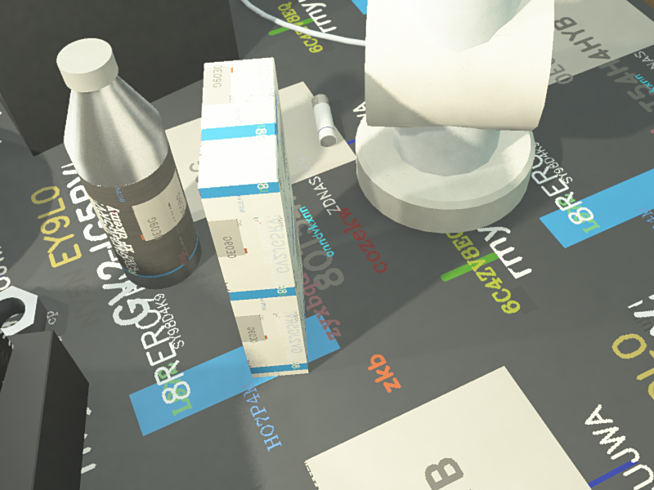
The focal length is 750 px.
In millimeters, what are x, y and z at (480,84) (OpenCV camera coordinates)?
(94, -99, 461)

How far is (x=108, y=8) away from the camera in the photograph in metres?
0.58

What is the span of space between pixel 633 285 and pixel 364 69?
30.0 centimetres

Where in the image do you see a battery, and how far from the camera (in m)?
[324,121], 0.614 m

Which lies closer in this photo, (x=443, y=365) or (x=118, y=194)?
(x=118, y=194)

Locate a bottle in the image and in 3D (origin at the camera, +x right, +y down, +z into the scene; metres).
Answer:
(127, 169), at (-0.118, -0.045, 0.442)

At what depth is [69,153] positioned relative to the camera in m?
0.44

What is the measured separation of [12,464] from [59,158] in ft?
1.00

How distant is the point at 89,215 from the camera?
585mm

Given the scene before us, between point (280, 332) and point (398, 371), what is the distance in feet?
0.29

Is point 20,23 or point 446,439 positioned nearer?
point 446,439

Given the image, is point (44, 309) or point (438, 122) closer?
point (438, 122)

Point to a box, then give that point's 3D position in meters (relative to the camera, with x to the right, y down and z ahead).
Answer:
(253, 212), at (-0.035, -0.015, 0.359)

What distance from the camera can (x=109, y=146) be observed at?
1.414 ft

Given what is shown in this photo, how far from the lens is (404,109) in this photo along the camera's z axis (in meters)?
0.48

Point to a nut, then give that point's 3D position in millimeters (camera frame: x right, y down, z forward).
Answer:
[22,305], at (-212, 42, 522)

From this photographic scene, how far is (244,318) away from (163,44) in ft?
0.99

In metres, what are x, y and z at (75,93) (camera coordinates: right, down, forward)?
(-0.140, -0.085, 0.419)

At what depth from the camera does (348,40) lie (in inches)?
27.22

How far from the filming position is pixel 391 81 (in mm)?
466

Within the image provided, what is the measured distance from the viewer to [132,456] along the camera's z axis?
0.46 m
